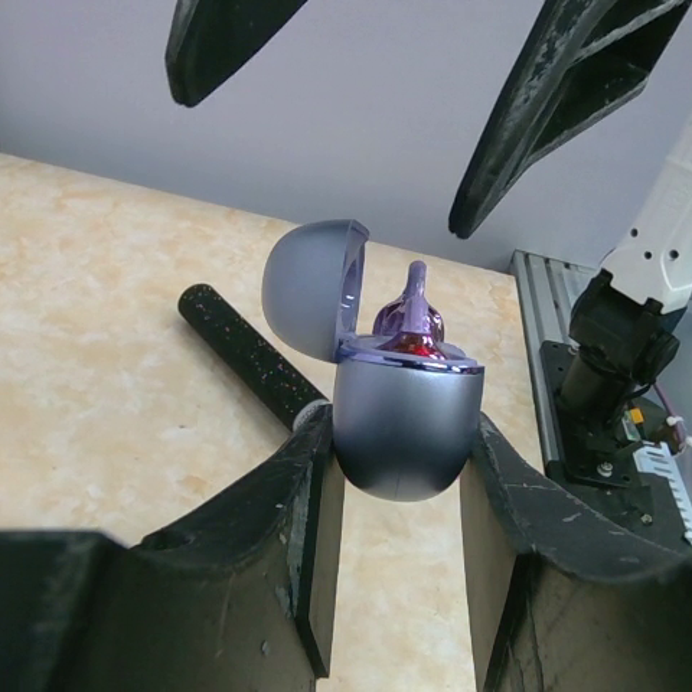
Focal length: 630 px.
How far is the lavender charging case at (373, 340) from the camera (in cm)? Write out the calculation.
Physical span ≈ 5.3 cm
Edge pixels: (315, 223), (447, 486)
Span in pixels = sqrt((447 - 315)^2 + (486 - 223)^2) = 294 px
Distance from the camera = focal length * physical span / span in pixels = 630 * 5.3 / 294 = 11.4 cm
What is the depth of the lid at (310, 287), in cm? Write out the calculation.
Physical span ≈ 2.4 cm
Edge pixels: (302, 351), (320, 222)
Span in pixels = sqrt((320 - 302)^2 + (351 - 222)^2) = 130 px
Distance from the camera = focal length * physical span / span in pixels = 630 * 2.4 / 130 = 11.6 cm
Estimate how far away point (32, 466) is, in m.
0.431
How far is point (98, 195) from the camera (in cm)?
73.8
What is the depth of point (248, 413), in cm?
51.9
